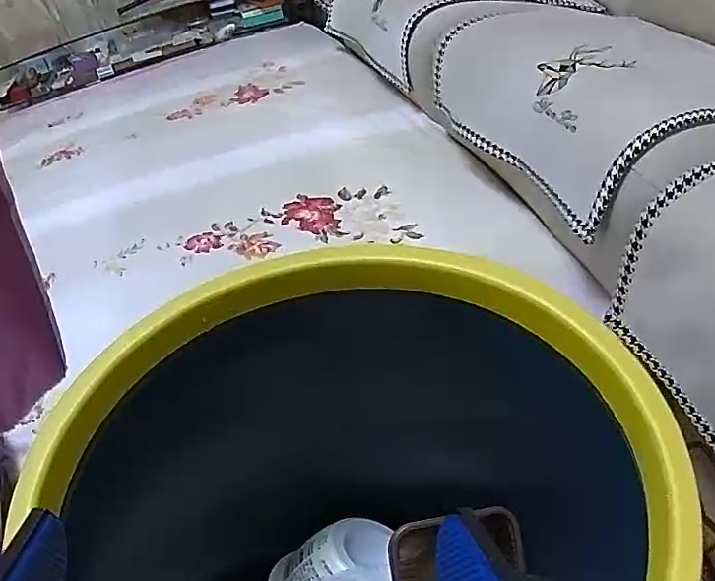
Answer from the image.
Q1. Given the point at column 89, row 284 and the yellow-rimmed bin at column 355, row 273, return the one closer to the camera.
A1. The yellow-rimmed bin at column 355, row 273.

Q2. Is the point at column 455, row 61 less than 200 centimeters out from the lens?
A2. Yes.

Q3. I want the one farther from the camera, the point at column 651, row 237 or the point at column 46, row 71.
A3. The point at column 46, row 71.

Q4. Which would the camera see as farther away: the point at column 102, row 140 or the point at column 100, row 66?
A4. The point at column 100, row 66.

Q5. Give the 3D distance separating the yellow-rimmed bin at column 355, row 273 and the point at column 46, row 71. No need to be exact.
A5. 234 centimeters.

Q6. Distance from the point at column 89, row 284 to the point at column 403, row 240? No need to be exact.
A6. 59 centimeters.

